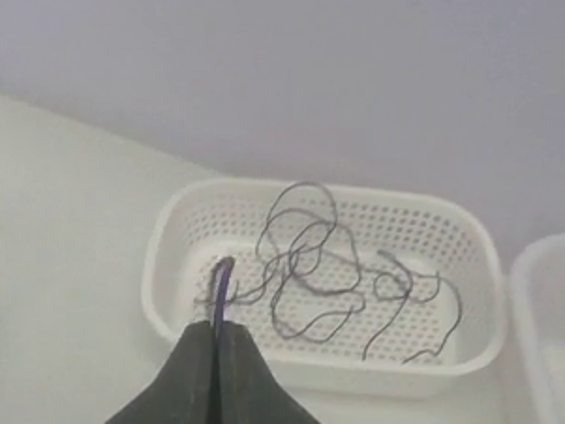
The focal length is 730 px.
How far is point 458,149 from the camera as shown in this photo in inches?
31.44

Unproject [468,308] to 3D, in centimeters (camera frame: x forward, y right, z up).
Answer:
(79.7, 19.7, -10.4)

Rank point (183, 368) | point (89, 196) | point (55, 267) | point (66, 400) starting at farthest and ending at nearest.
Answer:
point (89, 196) > point (55, 267) > point (66, 400) > point (183, 368)

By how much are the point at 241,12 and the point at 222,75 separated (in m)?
0.093

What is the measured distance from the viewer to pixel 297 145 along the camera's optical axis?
89.3 cm

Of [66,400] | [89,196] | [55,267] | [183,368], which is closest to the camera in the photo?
[183,368]

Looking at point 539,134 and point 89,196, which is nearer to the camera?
point 539,134

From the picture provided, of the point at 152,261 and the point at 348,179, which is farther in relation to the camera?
the point at 348,179

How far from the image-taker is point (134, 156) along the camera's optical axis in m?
0.989

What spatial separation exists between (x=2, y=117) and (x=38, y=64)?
0.099 metres

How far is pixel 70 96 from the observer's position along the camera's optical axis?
1013 millimetres

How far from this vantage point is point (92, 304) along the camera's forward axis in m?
0.800

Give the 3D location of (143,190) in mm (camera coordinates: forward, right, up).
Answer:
(940, -181, 27)

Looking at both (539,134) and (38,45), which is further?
(38,45)

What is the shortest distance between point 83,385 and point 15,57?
51.6cm

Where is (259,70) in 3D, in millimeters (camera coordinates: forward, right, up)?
(844, -27, 160)

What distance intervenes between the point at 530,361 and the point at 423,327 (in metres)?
0.195

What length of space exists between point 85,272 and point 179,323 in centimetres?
13.6

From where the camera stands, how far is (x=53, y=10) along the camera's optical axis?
92.2 cm

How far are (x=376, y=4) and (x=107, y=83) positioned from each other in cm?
39.5

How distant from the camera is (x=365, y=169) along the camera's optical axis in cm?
87.3

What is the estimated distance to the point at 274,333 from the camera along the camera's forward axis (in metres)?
0.786

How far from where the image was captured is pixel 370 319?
2.651 ft
